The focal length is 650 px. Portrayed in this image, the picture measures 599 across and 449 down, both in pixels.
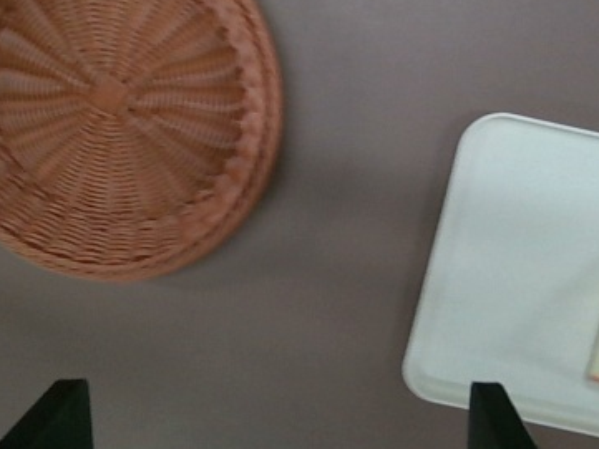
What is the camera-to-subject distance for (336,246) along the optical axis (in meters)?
0.565

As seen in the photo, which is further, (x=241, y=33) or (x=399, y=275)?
(x=399, y=275)

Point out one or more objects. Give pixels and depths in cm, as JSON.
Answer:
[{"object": "tray", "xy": [528, 257], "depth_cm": 54.7}]

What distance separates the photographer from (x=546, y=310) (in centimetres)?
55.8

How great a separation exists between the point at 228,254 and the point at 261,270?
3.3cm

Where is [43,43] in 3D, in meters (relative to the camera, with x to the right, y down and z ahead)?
(-0.210, -0.150, 0.532)

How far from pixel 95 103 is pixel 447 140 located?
0.966 ft

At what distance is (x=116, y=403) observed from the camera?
632 mm

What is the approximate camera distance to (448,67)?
0.512m

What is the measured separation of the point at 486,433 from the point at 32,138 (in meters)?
0.515

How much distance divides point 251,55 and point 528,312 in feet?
1.062

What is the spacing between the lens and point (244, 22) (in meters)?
0.463

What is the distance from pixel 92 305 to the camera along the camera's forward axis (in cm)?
60.7

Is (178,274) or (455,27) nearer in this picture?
(455,27)

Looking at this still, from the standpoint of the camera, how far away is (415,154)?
0.535 meters

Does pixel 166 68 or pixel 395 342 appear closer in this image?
pixel 166 68

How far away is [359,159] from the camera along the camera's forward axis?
0.541 metres

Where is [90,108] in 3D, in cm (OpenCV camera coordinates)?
(-17.4, -9.7, 54.0)
